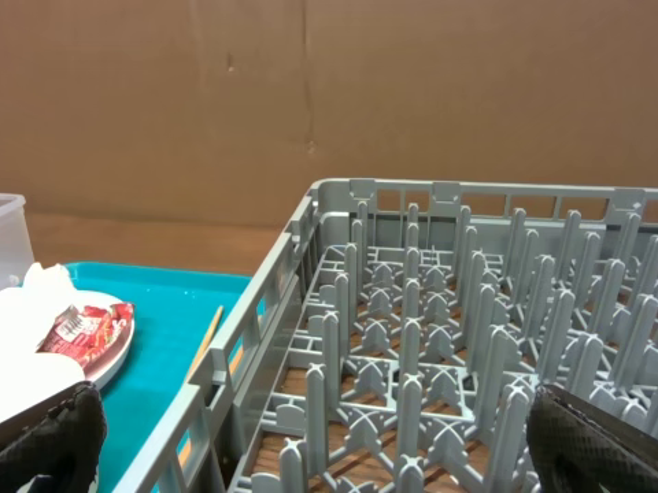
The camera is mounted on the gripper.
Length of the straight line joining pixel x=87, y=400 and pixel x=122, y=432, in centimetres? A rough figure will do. I get 27cm.
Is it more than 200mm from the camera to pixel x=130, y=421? yep
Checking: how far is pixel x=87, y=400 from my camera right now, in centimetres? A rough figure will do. Pixel x=87, y=400 sits about 9cm away.
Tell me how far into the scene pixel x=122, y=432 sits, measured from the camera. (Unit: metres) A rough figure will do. That's 0.32m.
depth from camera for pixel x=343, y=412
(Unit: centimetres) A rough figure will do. About 31cm from the camera.
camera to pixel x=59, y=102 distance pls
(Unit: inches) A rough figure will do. 25in, roughly.
